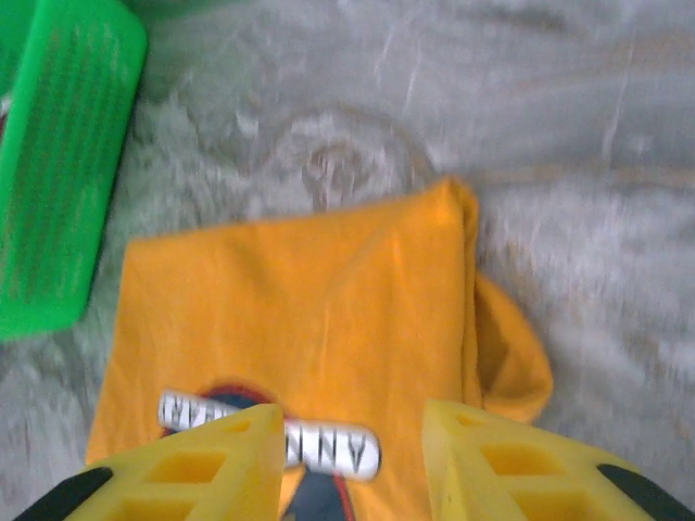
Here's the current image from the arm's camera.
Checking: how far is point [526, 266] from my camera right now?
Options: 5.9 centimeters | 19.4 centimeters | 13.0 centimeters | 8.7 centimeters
19.4 centimeters
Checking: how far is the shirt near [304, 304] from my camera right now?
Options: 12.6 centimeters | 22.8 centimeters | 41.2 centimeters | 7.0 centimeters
22.8 centimeters
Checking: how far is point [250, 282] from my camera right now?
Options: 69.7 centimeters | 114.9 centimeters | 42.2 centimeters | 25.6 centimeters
25.6 centimeters
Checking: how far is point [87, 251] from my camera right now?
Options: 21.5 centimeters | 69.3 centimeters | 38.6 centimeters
38.6 centimeters
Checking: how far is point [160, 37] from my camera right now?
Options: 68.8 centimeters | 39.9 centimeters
39.9 centimeters
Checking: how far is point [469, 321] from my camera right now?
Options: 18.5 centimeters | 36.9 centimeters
18.5 centimeters
